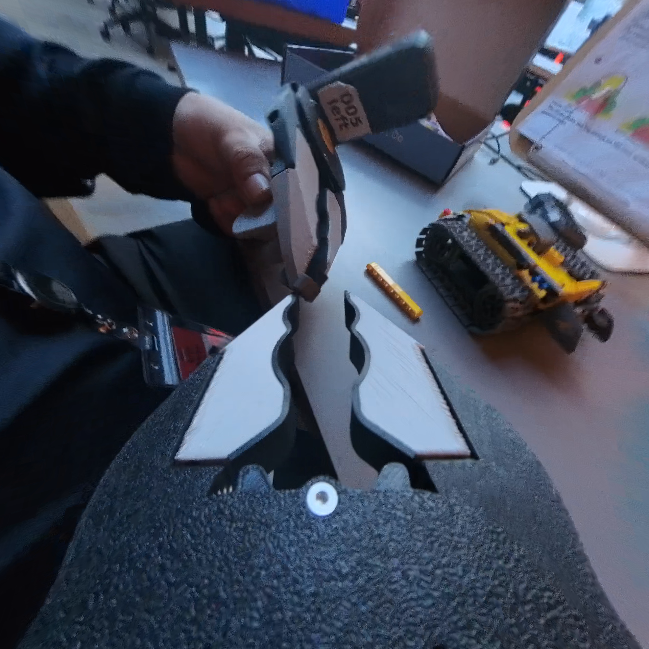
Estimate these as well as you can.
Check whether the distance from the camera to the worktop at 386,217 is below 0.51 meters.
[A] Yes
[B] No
A
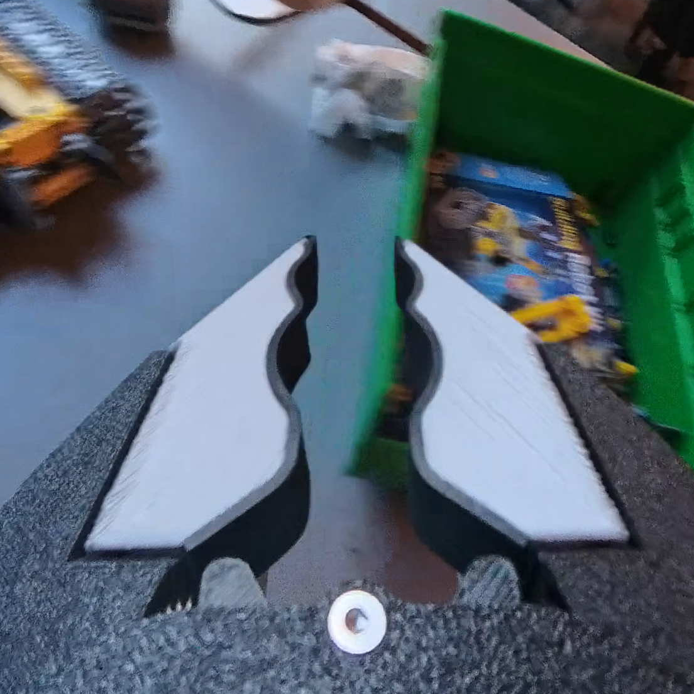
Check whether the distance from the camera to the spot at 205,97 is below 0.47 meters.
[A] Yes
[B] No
A
